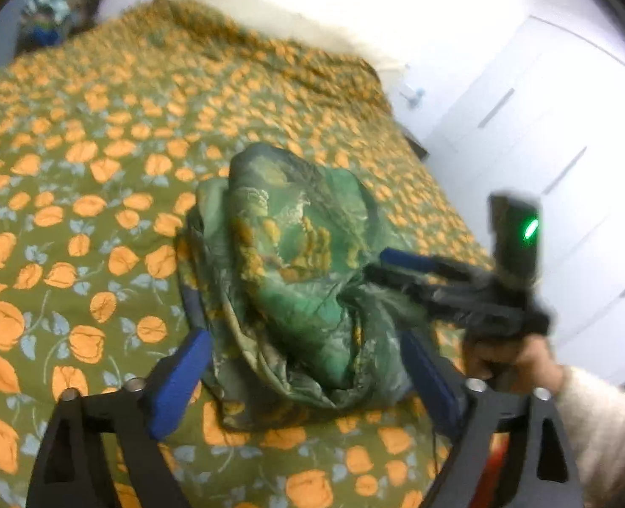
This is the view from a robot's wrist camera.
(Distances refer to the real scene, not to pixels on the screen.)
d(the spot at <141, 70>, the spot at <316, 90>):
33.7 inches
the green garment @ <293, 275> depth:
6.3 inches
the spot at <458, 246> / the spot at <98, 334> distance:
31.6 inches
